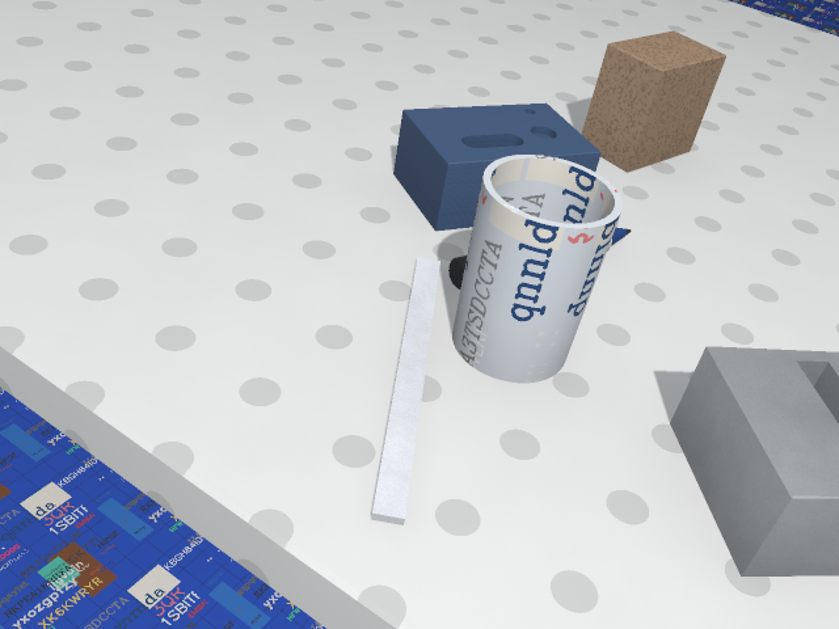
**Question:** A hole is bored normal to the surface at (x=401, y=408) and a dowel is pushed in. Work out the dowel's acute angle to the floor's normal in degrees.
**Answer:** about 0 degrees

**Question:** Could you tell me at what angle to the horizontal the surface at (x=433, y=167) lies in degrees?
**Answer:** about 90 degrees

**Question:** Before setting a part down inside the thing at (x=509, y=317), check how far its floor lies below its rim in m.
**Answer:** about 0.07 m

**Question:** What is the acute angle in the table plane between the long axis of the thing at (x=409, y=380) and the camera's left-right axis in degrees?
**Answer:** about 84 degrees

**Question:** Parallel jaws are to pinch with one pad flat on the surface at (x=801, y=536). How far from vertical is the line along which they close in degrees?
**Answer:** about 90 degrees

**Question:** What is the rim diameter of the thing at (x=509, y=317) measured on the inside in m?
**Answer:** about 0.05 m

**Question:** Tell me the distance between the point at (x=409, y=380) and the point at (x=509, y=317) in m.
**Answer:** about 0.05 m

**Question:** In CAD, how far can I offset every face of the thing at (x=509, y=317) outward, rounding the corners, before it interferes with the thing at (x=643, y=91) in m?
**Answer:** about 0.17 m

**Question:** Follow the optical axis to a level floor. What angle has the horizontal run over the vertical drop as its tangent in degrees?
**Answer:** about 52 degrees

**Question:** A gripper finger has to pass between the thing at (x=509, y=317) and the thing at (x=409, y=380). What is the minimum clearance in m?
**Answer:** about 0.01 m

